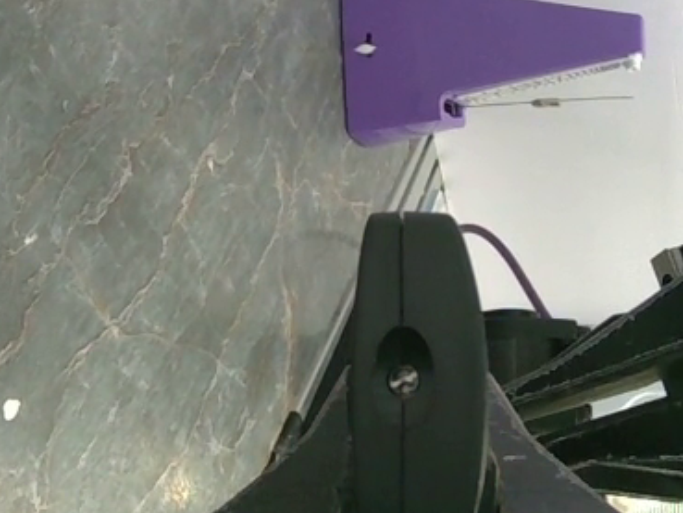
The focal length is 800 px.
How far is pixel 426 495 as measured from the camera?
73 mm

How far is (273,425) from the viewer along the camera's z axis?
0.437m

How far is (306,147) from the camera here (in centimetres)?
49.3

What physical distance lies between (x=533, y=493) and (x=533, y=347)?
0.394 metres

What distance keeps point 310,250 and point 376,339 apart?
0.415 m

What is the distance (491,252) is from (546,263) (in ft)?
0.193

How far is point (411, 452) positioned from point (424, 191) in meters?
0.672

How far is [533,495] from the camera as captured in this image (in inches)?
3.38

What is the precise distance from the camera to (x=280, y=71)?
45.9 centimetres

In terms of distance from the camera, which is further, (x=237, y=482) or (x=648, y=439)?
(x=237, y=482)

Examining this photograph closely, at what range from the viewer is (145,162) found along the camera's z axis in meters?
0.337

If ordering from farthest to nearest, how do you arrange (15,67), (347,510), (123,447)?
1. (123,447)
2. (15,67)
3. (347,510)

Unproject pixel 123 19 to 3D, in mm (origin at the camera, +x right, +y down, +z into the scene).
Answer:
(-84, -93, 327)

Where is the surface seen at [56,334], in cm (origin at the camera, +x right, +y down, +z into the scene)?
(-9.7, 2.7, 28.6)

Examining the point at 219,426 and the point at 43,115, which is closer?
the point at 43,115

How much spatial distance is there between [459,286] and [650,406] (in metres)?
0.120

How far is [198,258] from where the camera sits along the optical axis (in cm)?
37.3

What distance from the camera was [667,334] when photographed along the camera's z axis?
0.587 feet

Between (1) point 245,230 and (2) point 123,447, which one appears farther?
(1) point 245,230

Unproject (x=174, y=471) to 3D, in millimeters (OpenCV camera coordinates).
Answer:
(-70, 93, 350)

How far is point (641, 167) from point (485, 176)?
0.147m

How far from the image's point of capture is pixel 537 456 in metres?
0.098

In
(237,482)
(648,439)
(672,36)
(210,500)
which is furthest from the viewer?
(672,36)
